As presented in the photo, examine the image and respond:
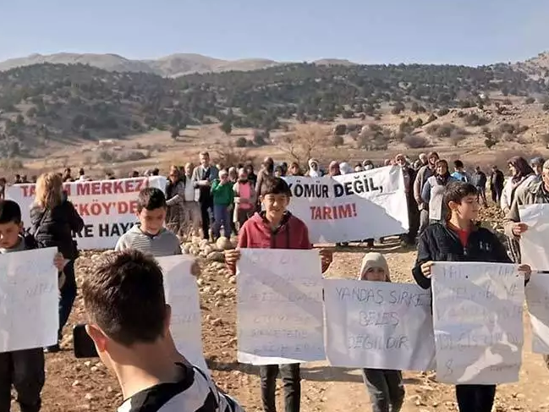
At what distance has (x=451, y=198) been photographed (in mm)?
4627

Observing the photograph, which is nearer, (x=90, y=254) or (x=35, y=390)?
(x=35, y=390)

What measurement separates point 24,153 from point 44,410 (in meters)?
70.2

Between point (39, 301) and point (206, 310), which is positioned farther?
point (206, 310)

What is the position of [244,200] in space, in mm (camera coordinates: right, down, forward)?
(-617, -102, 13909)

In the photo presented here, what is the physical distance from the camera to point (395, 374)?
5201 millimetres

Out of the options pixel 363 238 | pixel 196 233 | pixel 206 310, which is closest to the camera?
pixel 206 310

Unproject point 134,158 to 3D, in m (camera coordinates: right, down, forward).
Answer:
(-12.63, -4.25, 61.77)

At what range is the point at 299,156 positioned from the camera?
52.0m

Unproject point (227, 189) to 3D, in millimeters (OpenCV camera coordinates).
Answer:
(-1007, -358, 14622)

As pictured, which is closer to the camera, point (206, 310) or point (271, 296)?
point (271, 296)

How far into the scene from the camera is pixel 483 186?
57.3ft

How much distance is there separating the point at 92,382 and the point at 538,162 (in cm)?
597

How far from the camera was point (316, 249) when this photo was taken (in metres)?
4.90

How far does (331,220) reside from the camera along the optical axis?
12962mm

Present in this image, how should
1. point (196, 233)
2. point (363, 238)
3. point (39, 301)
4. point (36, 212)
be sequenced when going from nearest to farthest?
1. point (39, 301)
2. point (36, 212)
3. point (363, 238)
4. point (196, 233)

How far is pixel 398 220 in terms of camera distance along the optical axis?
12.9 metres

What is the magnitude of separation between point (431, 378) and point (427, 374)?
14 cm

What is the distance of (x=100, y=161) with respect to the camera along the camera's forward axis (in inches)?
2449

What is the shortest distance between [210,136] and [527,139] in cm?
3806

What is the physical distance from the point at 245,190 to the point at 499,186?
9704 millimetres

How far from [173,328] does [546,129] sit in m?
52.0

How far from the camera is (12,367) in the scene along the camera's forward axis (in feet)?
15.0
